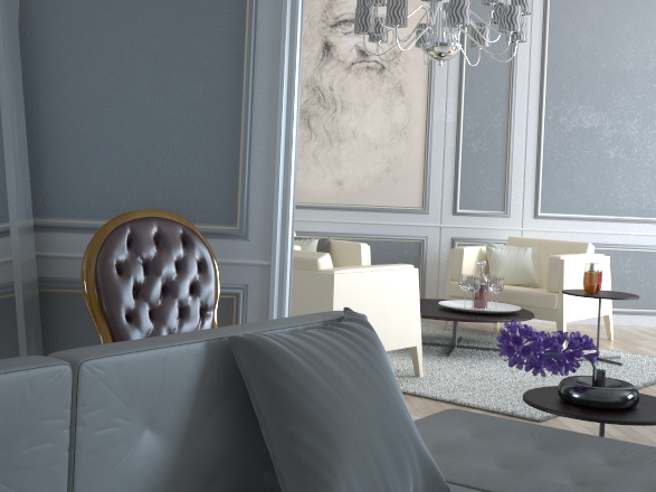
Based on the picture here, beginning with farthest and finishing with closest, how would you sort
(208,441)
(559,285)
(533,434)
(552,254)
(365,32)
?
(552,254), (559,285), (365,32), (533,434), (208,441)

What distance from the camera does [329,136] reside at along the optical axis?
22.8ft

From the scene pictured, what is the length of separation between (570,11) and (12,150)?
513 centimetres

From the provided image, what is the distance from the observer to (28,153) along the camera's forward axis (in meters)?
3.20

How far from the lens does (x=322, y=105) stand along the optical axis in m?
6.93

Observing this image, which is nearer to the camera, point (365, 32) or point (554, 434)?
point (554, 434)

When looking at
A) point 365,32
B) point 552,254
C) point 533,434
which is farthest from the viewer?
point 552,254

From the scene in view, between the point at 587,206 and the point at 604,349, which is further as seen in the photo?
the point at 587,206

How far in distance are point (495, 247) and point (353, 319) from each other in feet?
15.8

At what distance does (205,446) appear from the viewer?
1.66 m

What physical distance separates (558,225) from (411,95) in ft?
4.60

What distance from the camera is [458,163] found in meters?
7.04

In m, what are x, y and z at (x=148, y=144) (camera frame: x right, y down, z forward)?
(-0.59, -0.33, 3.24)

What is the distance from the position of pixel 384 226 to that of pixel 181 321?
13.5 ft

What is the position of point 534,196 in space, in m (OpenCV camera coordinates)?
(1.47, -0.36, 7.14)

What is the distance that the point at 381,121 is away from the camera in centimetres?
698

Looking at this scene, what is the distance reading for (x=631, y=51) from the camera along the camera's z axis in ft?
23.4

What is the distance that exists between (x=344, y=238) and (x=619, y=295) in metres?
2.11

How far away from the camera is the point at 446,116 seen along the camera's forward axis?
7.03m

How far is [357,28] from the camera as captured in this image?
5524 mm

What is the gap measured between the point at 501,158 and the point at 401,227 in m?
0.87

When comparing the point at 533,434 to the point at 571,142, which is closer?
the point at 533,434

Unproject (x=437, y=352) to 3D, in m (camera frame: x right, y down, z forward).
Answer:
(0.61, 0.59, 5.63)
